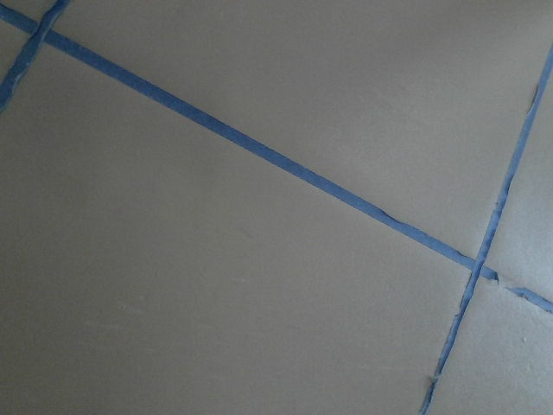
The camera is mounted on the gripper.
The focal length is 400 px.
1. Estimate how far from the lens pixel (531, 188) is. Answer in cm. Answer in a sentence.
The estimated depth of pixel (531, 188) from the camera is 39.2 cm.
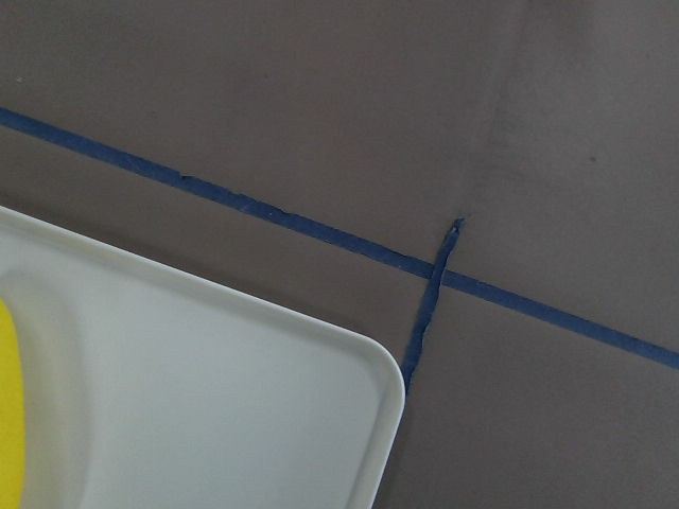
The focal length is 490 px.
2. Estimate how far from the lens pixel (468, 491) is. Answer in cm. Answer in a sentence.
The estimated depth of pixel (468, 491) from the camera is 29.1 cm.
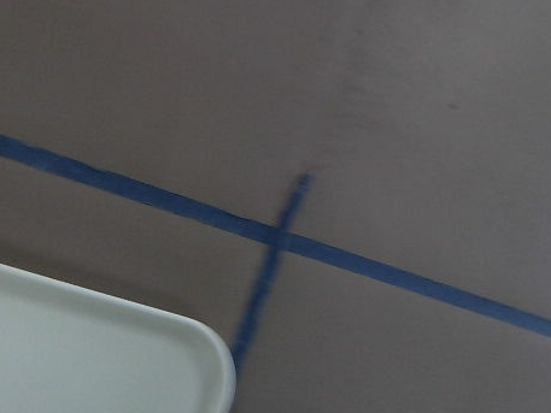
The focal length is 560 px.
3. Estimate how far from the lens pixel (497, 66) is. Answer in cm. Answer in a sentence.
The estimated depth of pixel (497, 66) from the camera is 35.1 cm.
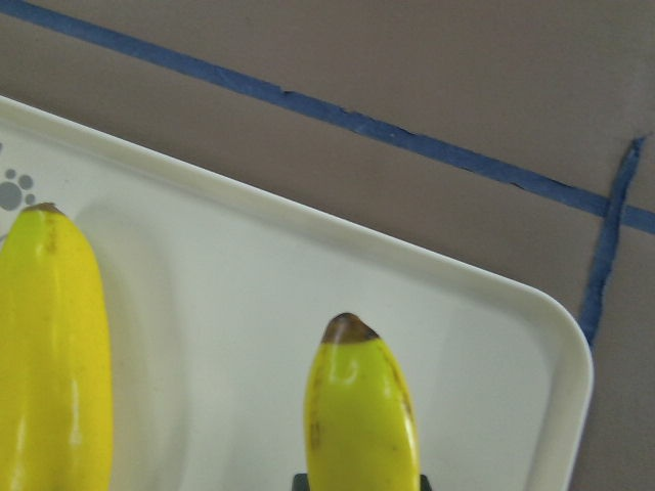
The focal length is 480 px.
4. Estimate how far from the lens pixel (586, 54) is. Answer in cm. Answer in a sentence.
The estimated depth of pixel (586, 54) from the camera is 23.6 cm.
